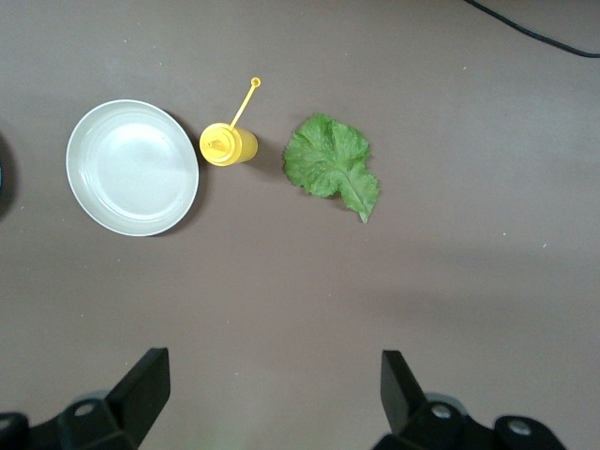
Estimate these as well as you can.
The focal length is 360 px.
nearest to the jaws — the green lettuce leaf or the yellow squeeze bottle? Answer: the yellow squeeze bottle
